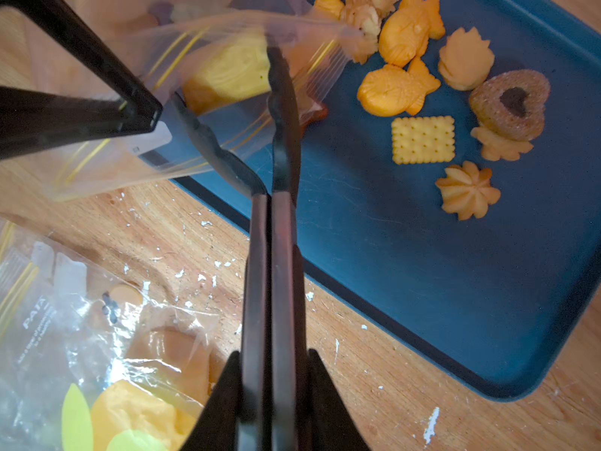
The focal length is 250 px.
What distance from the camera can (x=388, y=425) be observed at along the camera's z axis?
0.22 meters

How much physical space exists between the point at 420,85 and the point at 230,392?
22.1 centimetres

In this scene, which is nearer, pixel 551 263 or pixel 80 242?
pixel 80 242

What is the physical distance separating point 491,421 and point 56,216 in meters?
0.39

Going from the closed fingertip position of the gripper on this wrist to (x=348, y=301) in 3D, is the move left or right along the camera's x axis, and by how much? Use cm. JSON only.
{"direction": "right", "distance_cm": 4.5}

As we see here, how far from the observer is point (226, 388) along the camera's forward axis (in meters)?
0.07

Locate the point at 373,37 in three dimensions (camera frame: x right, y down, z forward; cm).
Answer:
(5.5, -13.5, 19.8)

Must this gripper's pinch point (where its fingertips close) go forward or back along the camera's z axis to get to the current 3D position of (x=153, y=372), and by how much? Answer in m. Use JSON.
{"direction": "forward", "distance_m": 0.065}

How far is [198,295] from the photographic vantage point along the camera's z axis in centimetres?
20.2

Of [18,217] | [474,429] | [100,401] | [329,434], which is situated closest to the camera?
[329,434]

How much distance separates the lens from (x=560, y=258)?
229 mm

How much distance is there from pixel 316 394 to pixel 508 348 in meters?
0.23

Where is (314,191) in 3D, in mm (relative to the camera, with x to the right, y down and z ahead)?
(10, -26, 206)

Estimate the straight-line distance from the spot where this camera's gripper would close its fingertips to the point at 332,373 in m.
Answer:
0.14

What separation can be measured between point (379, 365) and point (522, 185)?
7.09 inches

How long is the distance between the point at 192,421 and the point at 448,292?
0.694 ft

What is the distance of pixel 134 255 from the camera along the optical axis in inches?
7.73

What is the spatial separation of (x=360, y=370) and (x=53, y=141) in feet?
0.79

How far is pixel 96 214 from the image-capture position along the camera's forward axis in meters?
0.19

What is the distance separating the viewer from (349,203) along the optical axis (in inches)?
8.25

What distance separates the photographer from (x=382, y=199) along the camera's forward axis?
8.36 inches

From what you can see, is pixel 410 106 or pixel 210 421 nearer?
pixel 210 421

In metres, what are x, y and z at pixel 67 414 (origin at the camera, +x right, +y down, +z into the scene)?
(-0.154, 0.116, 0.153)

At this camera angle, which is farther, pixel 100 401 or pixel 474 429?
pixel 474 429

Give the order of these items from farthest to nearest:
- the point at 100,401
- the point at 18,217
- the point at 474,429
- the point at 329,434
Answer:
the point at 474,429 → the point at 18,217 → the point at 100,401 → the point at 329,434

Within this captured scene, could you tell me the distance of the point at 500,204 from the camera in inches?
8.78

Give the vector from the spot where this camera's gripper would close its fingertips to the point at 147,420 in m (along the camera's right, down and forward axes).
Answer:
(-0.091, 0.070, 0.061)
